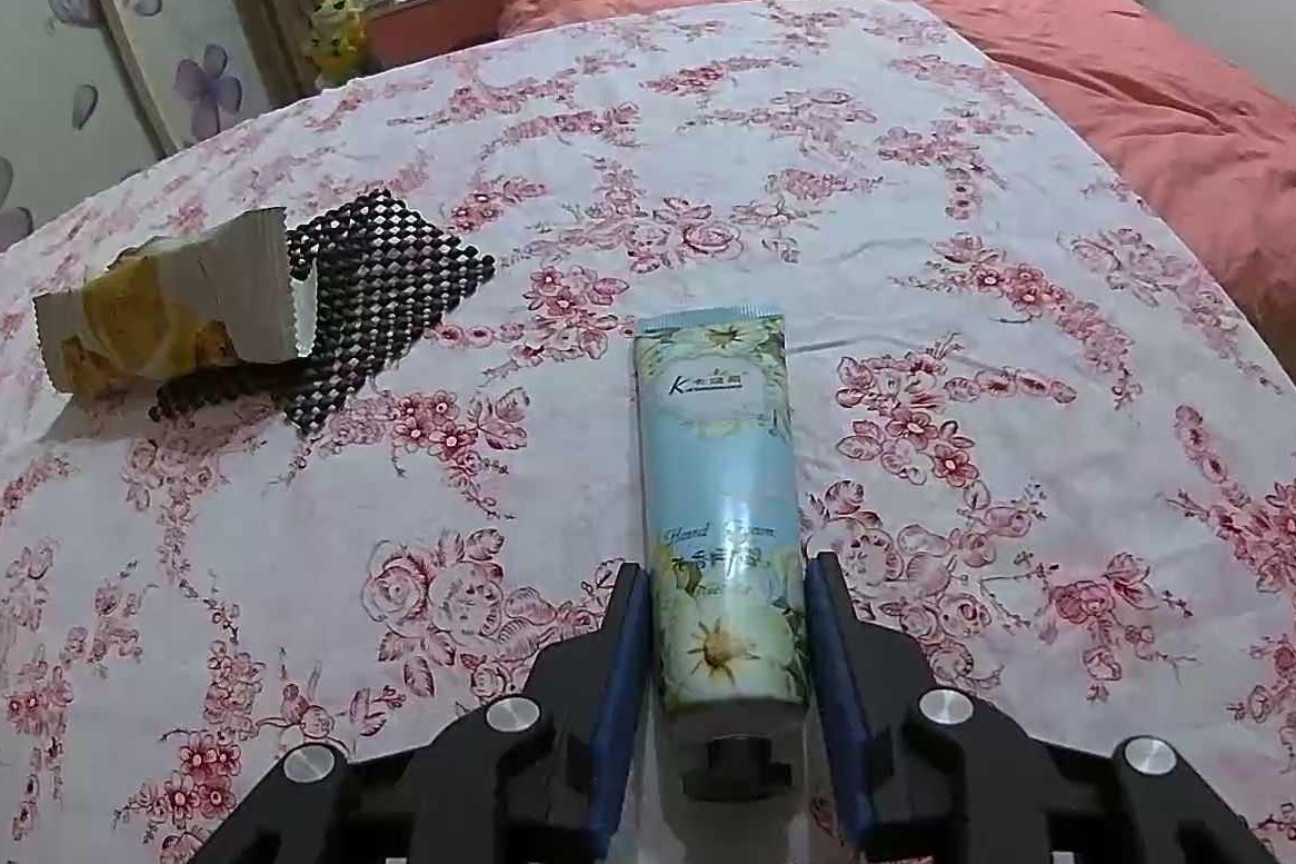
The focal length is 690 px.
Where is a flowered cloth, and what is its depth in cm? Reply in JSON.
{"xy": [955, 248], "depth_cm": 19.3}
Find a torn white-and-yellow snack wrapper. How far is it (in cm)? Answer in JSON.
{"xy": [177, 309], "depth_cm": 15.7}
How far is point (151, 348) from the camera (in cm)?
16.2
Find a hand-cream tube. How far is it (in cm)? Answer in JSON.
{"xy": [724, 520], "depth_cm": 11.8}
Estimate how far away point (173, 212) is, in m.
0.261
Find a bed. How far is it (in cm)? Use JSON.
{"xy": [1122, 59], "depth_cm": 93.2}
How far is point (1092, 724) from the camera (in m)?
0.107
